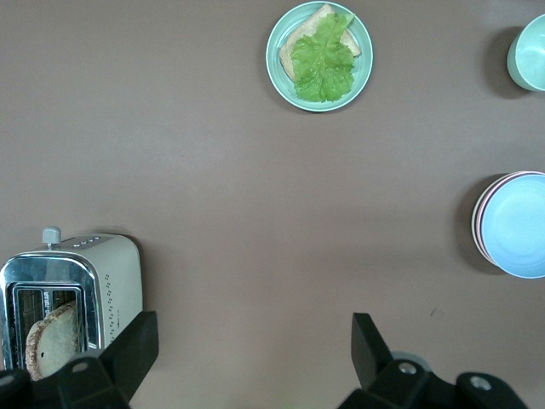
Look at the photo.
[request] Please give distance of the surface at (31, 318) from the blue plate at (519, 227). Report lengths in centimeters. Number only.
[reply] 89.9
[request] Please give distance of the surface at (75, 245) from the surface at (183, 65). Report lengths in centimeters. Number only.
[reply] 38.3
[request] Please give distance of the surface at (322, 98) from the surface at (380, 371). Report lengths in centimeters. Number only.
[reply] 58.3
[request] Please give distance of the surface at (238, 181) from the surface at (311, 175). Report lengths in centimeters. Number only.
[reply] 14.4
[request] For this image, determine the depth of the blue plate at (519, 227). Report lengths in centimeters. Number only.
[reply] 65.8
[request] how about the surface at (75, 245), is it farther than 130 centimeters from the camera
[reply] No
